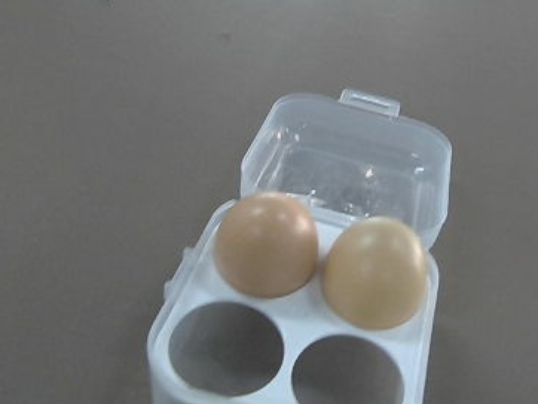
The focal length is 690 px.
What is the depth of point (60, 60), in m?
0.416
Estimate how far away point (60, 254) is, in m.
0.305
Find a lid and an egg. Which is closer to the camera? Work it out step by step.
Lid: pixel (358, 161), depth ≈ 39.6 cm
Egg: pixel (266, 236), depth ≈ 26.3 cm
Comparison: 26.3 < 39.6
Answer: egg
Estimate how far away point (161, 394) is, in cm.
24.3
